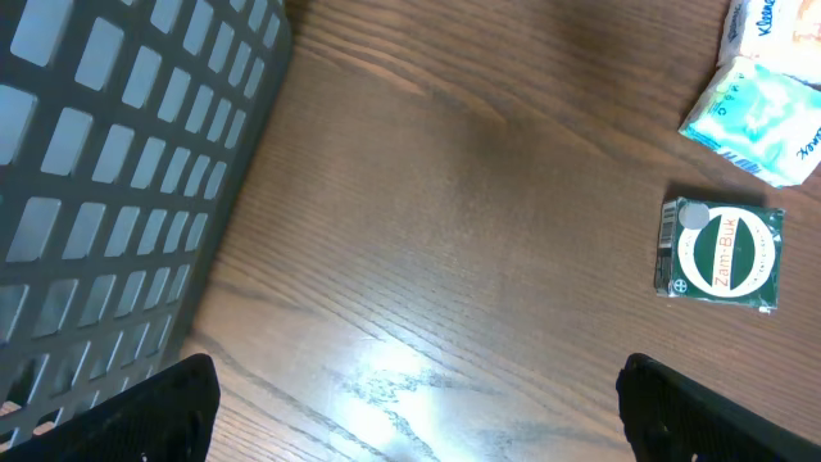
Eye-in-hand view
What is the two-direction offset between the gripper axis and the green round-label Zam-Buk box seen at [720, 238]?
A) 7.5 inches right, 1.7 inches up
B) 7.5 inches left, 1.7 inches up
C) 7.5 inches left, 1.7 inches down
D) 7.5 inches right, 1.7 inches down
D

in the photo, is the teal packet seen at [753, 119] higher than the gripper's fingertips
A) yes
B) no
A

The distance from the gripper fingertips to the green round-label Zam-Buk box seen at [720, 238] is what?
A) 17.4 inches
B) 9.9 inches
B

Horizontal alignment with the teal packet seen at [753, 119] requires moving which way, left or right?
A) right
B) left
A

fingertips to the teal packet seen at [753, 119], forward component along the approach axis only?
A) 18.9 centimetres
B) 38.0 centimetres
A

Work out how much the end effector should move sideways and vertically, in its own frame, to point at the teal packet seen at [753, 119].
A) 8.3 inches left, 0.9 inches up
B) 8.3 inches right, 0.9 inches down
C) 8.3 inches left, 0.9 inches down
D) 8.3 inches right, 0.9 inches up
D

